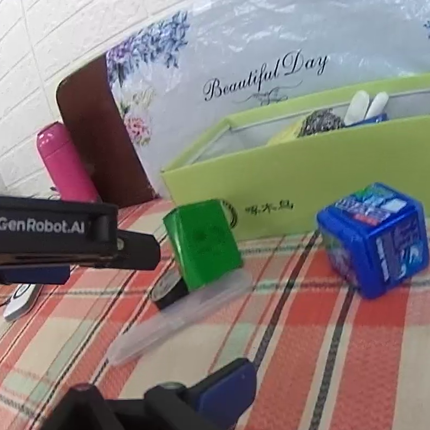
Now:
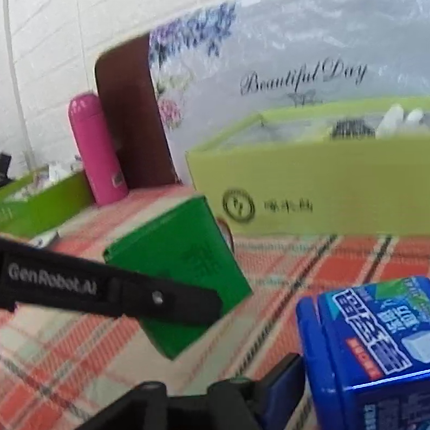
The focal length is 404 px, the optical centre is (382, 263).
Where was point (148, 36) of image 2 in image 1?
[104, 57]
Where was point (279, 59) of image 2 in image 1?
[238, 61]
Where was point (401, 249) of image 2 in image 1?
hidden
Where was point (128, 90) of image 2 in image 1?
[93, 114]
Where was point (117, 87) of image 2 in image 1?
[81, 113]
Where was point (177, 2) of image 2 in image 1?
[129, 20]
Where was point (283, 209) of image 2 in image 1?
[264, 212]
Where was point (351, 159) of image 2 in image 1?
[324, 154]
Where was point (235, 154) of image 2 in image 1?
[210, 165]
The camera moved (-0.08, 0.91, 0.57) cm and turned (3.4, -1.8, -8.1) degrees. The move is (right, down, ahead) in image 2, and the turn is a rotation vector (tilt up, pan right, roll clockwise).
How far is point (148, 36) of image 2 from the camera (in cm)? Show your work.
Same point in image 1: (104, 57)
Lens distortion: too large to triangulate
Depth ~ 45.6 cm
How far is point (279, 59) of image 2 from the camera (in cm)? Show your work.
Same point in image 1: (238, 61)
Lens distortion: too large to triangulate
Depth ~ 43.6 cm
